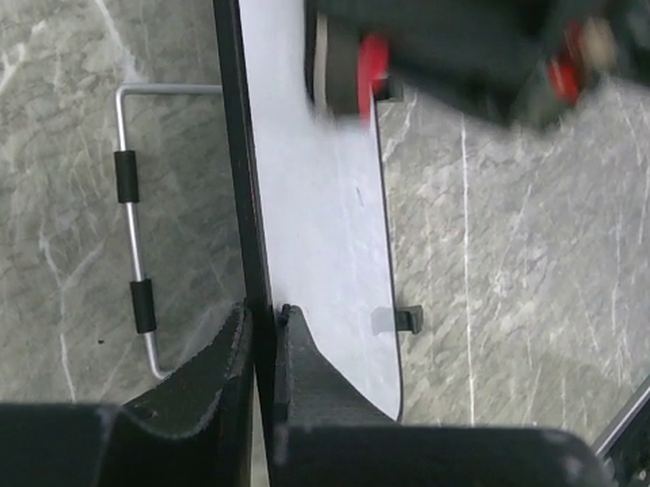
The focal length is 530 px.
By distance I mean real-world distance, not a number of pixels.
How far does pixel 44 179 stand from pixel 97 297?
62 mm

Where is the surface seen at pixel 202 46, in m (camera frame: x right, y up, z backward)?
(-0.067, 0.108, -0.288)

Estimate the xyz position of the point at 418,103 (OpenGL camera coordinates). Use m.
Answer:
(0.066, 0.099, -0.384)

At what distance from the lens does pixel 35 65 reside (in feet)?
0.79

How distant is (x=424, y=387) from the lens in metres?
0.39

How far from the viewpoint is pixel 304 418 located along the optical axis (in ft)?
0.24

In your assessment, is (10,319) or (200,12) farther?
(200,12)

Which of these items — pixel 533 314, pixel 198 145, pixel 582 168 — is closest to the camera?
pixel 198 145

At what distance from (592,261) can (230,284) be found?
0.38 m

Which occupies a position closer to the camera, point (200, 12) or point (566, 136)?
point (200, 12)

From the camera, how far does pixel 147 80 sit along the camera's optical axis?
0.886 ft

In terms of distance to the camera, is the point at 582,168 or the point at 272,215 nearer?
the point at 272,215

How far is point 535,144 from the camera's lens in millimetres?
466

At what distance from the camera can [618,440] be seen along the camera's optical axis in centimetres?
54.4

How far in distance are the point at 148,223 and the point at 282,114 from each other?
0.446ft

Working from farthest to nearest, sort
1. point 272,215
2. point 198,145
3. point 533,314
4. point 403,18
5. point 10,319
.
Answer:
point 533,314 → point 198,145 → point 10,319 → point 403,18 → point 272,215

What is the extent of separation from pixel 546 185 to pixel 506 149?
0.202 ft

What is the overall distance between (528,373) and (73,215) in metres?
0.38

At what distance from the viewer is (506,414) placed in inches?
17.47

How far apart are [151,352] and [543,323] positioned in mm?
347

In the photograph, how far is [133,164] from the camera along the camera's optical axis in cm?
26.4

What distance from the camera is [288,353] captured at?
4.10 inches

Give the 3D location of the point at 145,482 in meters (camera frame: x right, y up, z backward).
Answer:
(-0.013, -0.017, -0.037)
